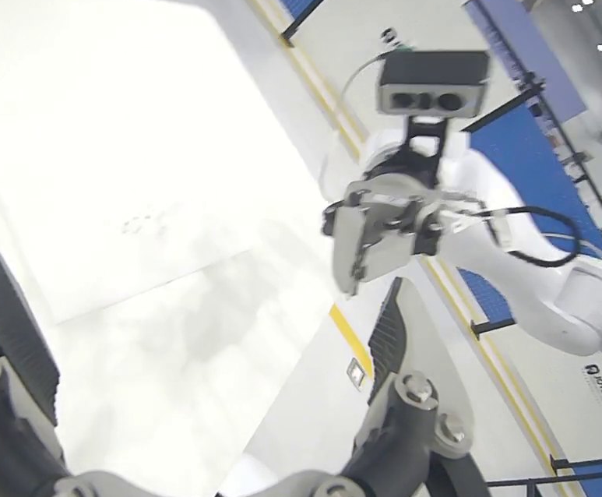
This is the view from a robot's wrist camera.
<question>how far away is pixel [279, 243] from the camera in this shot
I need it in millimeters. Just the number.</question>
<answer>594</answer>
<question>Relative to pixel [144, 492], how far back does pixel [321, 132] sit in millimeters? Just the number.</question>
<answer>2906</answer>
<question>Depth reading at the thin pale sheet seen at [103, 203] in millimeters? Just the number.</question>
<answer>353</answer>
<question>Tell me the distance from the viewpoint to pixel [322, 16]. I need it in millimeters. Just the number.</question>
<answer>2966</answer>
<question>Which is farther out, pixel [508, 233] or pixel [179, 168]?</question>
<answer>pixel [179, 168]</answer>
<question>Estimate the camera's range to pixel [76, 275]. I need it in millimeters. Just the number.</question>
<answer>303</answer>
